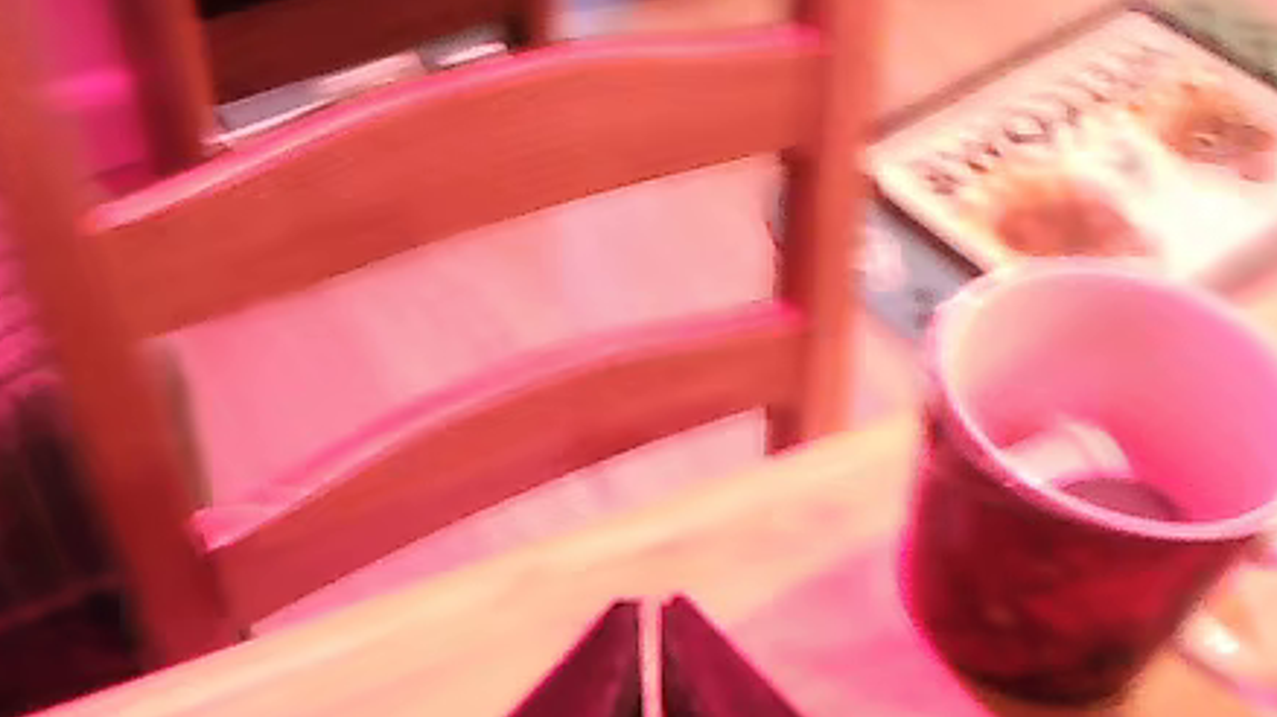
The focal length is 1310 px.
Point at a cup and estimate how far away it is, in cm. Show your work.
Pixel: (1121, 438)
Edges: (1144, 269), (1144, 665)
Size in the image = 665 − 269 = 396 px
Actual size ≈ 9.2 cm
Distance from the camera = focal length × actual size ÷ size in the image = 1310 × 9.2 ÷ 396 = 30.4 cm
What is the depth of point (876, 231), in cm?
157.2
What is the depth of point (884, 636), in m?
0.334
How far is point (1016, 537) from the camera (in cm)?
28.0
